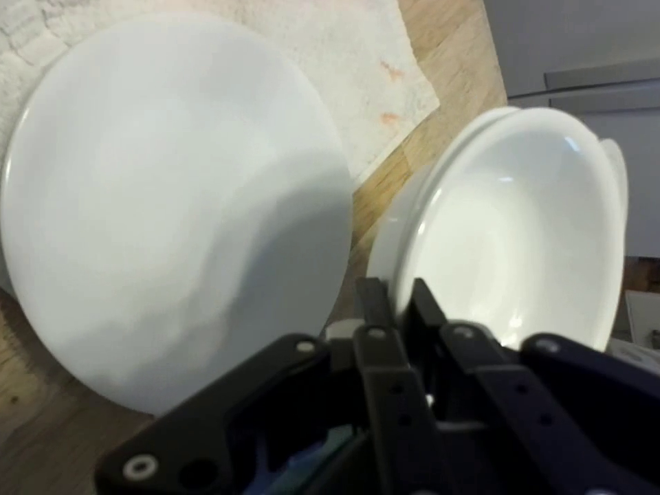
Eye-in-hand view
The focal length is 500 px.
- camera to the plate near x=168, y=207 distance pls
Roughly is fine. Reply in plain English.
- It's 8 inches away.
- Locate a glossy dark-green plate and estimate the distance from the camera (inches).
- There isn't a glossy dark-green plate in this view.
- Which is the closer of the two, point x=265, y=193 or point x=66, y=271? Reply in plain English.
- Point x=66, y=271, I think.
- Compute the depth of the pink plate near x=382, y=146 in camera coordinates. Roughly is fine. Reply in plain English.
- I can't find the pink plate in this picture.
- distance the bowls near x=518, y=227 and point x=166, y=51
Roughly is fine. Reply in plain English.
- Estimated: 6 inches.
